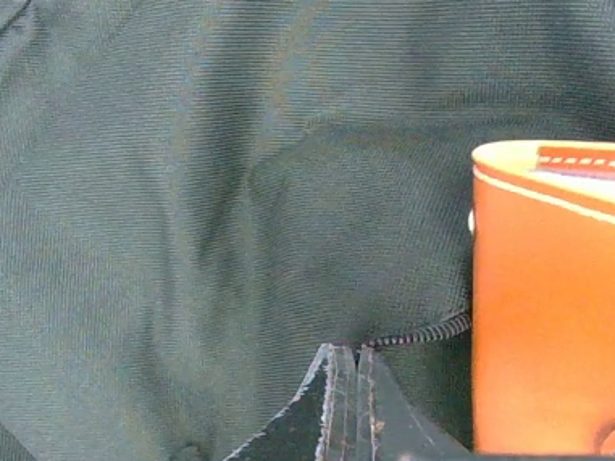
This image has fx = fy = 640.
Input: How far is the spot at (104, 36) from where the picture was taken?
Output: Roughly 0.216 metres
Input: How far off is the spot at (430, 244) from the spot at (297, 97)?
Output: Roughly 0.061 metres
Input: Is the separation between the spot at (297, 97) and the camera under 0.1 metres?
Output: No
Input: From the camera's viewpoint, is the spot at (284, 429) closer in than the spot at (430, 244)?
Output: Yes
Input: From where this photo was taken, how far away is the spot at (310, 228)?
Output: Roughly 0.202 metres
